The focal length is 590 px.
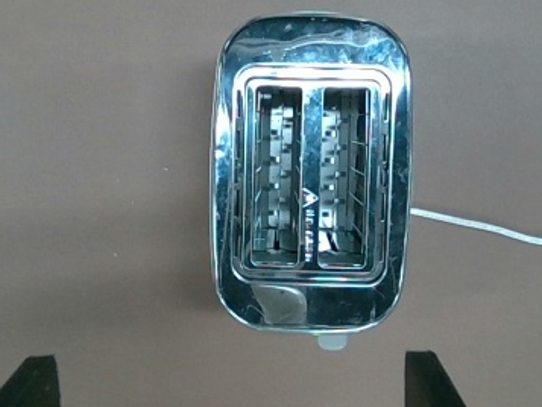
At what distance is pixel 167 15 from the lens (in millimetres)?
612

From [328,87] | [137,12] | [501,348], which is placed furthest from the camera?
[501,348]

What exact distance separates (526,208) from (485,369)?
18.1 cm

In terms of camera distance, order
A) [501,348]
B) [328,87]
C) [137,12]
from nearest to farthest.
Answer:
[328,87] → [137,12] → [501,348]

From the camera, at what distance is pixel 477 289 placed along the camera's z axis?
644 millimetres

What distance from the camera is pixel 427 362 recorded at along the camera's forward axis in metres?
0.143

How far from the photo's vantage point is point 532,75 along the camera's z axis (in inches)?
24.04

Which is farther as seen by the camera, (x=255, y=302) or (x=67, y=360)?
(x=67, y=360)

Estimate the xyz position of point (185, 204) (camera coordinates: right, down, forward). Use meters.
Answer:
(-0.092, 0.000, 0.639)

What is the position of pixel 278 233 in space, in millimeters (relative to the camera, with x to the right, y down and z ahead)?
(7, 26, 532)

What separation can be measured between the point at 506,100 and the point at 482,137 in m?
0.046

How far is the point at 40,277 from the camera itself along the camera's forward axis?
654 mm

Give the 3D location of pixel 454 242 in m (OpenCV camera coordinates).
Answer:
(0.197, 0.041, 0.637)

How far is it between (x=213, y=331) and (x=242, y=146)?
28.0 cm

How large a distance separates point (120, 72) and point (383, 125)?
31.3 centimetres

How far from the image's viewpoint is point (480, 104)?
0.616 meters

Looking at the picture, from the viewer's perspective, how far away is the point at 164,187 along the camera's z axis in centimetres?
63.7

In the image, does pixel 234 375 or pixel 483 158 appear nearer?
pixel 483 158

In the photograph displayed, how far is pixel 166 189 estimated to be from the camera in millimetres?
637

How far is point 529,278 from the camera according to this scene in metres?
0.641

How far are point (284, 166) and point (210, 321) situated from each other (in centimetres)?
20.0

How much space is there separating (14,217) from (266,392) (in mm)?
336
